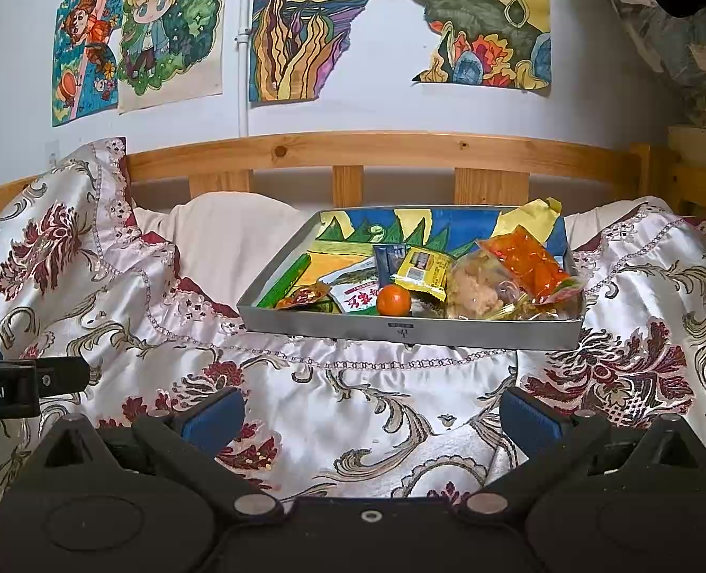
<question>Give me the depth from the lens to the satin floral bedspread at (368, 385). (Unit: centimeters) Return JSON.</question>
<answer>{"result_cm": 32.2}</answer>
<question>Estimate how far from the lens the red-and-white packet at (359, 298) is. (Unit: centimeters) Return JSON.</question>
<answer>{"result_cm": 42.2}</answer>
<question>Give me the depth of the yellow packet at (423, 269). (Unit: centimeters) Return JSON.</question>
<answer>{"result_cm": 40.5}</answer>
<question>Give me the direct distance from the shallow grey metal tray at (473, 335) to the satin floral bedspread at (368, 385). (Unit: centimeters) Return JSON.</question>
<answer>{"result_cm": 10.3}</answer>
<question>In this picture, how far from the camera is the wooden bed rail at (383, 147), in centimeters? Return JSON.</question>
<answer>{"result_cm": 56.1}</answer>
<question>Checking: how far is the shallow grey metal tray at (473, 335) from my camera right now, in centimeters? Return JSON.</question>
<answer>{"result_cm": 33.8}</answer>
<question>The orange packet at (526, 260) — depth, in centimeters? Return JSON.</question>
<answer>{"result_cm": 34.2}</answer>
